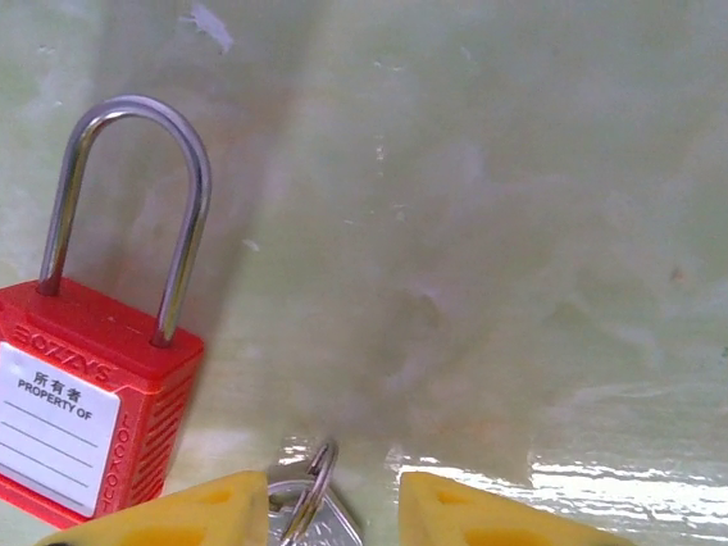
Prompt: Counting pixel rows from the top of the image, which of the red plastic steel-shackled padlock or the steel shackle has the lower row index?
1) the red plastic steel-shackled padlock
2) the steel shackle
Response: 2)

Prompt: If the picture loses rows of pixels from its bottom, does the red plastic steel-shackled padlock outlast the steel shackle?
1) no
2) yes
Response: 1)

